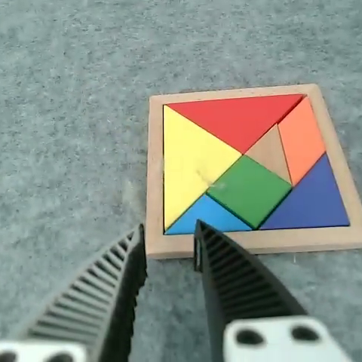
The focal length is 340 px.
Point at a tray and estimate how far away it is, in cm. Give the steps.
Position in the image: (156, 166)
Edge pixels: (147, 177), (347, 165)
Size in pixels = √((347 - 147)² + (177 - 165)²) = 200 px
True size ≈ 12.1 cm
Distance = focal length · true size / size in pixels = 340 · 12.1 / 200 = 20.6 cm
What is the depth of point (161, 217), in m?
0.194
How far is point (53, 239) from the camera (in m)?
0.200
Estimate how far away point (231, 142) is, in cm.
21.9
